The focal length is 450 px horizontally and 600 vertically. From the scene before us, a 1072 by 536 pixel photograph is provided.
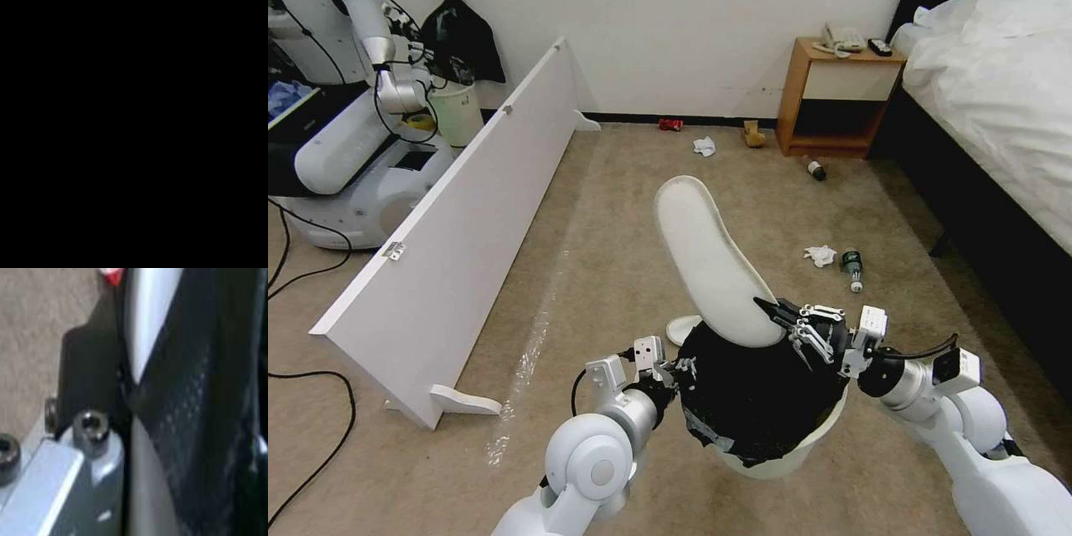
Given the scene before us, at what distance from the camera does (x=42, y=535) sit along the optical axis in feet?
0.242

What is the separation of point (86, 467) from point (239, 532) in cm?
3.1

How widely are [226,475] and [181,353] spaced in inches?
0.88

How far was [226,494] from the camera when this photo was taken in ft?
0.312

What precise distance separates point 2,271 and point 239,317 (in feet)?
1.585

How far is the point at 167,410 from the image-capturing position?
0.102 metres

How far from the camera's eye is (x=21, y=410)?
20.04 inches

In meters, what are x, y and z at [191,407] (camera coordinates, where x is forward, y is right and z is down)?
(0.101, 0.012, 0.000)

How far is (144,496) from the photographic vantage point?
103 millimetres

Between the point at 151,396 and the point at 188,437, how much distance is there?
0.035 feet

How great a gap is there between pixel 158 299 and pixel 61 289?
501mm

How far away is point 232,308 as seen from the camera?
0.100m

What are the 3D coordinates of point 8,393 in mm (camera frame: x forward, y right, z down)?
(502, -141, -7)

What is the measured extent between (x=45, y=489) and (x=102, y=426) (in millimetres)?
21

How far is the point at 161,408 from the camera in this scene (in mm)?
103

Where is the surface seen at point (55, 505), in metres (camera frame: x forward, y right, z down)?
(0.079, -0.013, 0.013)

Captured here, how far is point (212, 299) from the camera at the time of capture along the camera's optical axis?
0.340 feet

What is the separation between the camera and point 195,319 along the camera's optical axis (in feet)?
0.342
